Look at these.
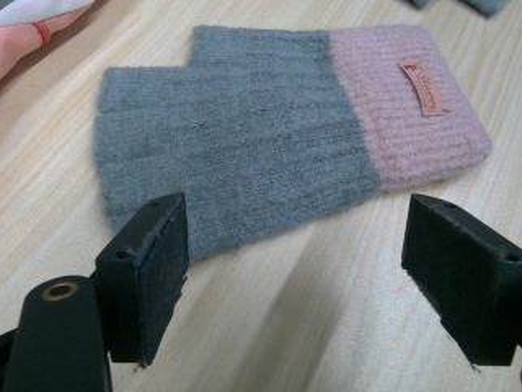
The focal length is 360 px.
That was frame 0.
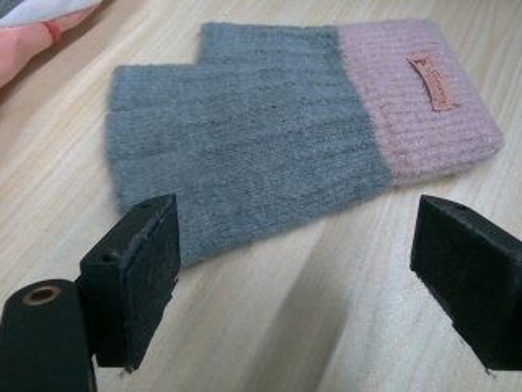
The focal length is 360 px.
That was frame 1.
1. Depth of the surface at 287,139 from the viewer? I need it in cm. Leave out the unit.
13.8
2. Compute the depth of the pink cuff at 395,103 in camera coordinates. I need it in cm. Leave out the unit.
14.4
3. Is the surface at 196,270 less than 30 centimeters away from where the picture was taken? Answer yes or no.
yes
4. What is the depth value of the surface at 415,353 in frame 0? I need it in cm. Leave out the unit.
12.2
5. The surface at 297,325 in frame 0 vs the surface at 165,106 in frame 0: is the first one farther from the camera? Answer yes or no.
no
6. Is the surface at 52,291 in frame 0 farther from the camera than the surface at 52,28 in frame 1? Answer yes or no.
no
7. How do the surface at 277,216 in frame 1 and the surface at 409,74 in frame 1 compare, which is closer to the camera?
surface at 277,216 in frame 1
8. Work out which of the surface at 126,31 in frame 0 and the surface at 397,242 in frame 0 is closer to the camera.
surface at 397,242 in frame 0
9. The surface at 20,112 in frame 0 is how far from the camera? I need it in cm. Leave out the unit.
14.6
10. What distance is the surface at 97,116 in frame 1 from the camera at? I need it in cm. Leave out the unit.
14.9
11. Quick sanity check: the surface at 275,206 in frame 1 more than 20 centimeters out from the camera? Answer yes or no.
no
